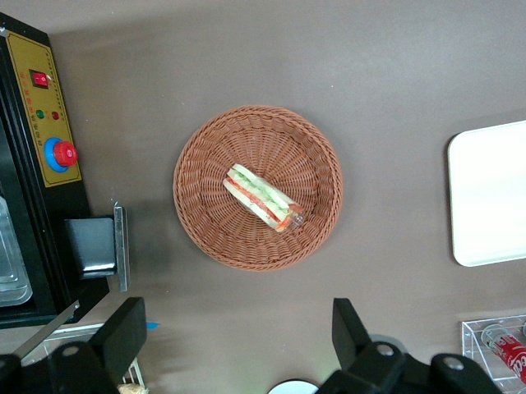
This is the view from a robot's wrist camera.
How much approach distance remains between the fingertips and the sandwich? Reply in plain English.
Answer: The gripper's remaining advance to be level with the sandwich is 0.350 m.
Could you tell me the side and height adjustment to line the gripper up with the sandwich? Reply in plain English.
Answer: Lining up the fingers on the sandwich means moving them 0.009 m to the right and 0.001 m up.
